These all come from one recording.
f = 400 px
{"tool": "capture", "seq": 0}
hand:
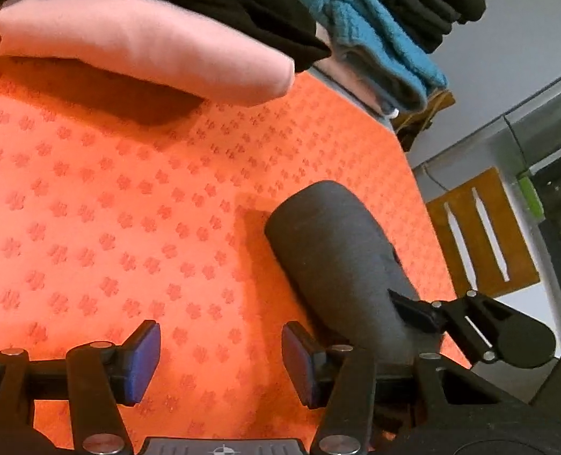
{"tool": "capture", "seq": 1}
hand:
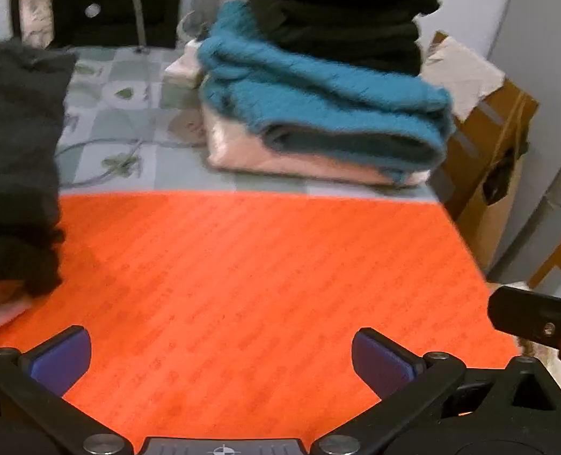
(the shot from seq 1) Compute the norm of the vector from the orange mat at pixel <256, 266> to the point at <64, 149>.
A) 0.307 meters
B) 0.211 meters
A)
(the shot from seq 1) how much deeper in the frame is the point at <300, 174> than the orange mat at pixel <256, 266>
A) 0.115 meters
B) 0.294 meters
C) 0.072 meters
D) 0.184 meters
A)
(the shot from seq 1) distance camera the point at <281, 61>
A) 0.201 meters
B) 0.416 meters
B)
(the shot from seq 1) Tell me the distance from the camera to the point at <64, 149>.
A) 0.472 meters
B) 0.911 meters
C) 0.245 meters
A)
